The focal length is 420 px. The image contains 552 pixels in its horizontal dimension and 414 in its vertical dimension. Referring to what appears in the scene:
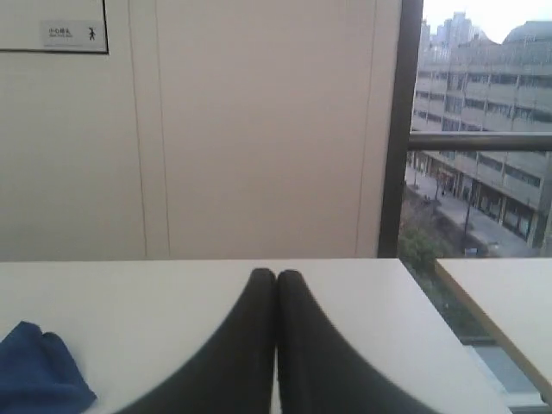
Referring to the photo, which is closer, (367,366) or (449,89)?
(367,366)

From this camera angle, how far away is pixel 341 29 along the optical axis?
0.80 m

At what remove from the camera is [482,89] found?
1073mm

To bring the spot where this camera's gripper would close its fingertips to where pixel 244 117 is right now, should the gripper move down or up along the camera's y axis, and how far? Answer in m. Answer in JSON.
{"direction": "up", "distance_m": 0.170}

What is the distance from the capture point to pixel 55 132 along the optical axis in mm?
811

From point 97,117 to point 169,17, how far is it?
231 millimetres

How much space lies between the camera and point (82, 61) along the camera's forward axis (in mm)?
785

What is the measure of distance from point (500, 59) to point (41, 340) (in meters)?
1.11

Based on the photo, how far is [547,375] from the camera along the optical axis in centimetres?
50.2

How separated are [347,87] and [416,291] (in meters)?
0.40

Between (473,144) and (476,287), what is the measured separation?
1.519 ft

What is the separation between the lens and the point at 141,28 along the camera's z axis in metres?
0.77

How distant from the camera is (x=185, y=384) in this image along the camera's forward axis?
0.07 metres

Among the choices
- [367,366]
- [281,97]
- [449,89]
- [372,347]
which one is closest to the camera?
[367,366]

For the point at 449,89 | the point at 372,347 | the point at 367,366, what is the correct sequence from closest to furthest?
the point at 367,366 → the point at 372,347 → the point at 449,89

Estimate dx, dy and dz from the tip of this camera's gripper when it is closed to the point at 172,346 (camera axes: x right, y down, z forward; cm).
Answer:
(-13.1, 17.0, 42.6)

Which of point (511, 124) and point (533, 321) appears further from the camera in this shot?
point (511, 124)

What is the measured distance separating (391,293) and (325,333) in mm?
630

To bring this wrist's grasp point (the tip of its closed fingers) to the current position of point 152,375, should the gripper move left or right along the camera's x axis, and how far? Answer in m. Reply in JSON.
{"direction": "left", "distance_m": 0.141}

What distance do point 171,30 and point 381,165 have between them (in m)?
0.49

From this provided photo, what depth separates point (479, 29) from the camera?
40.24 inches

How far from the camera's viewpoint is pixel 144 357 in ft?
1.72

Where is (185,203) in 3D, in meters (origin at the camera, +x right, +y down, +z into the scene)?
(-0.183, 0.032, 0.865)

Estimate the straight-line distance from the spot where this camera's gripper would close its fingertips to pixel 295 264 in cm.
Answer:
66.0

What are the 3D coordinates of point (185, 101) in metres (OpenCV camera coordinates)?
(-0.172, -0.165, 0.812)

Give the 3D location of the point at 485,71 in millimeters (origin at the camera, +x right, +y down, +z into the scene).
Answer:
(519, -289, 1060)
